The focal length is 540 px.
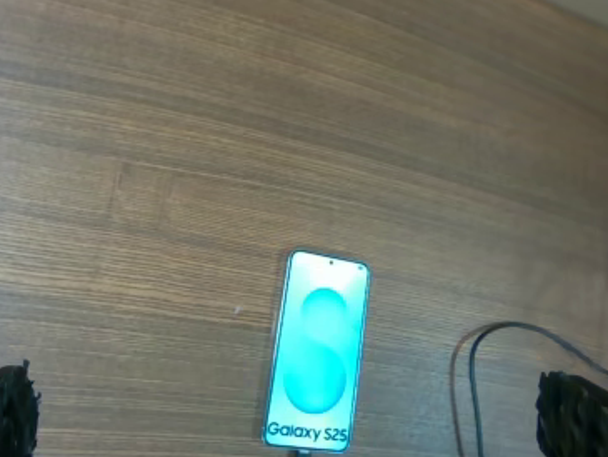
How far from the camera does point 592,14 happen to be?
606mm

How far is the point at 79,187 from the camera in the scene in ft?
1.25

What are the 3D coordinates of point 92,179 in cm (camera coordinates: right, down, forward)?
(-15.2, -3.5, 38.4)

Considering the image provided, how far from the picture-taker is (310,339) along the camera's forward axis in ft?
1.38

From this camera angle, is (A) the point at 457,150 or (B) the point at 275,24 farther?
(A) the point at 457,150

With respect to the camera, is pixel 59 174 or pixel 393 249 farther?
pixel 393 249

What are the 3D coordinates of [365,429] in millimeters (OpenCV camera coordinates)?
(49, 159, 435)

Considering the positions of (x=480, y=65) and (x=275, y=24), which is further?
(x=480, y=65)

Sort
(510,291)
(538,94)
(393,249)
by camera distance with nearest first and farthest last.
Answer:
(393,249) < (510,291) < (538,94)

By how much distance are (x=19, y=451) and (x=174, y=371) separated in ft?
0.99

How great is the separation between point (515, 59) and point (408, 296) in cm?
28.4

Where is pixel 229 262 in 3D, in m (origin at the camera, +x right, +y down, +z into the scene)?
(-0.057, 0.026, 0.413)

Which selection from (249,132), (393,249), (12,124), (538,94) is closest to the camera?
(12,124)

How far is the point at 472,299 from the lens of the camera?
492mm

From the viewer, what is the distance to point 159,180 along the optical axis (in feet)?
1.32

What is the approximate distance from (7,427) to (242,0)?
0.43 m

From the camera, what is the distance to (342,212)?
0.46 m

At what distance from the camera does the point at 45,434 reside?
35.0 centimetres

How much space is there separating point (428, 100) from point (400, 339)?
222 millimetres

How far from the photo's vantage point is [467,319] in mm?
487

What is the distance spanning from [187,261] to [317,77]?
7.68 inches

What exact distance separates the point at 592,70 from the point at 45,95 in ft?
1.84

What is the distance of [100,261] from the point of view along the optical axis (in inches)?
14.89
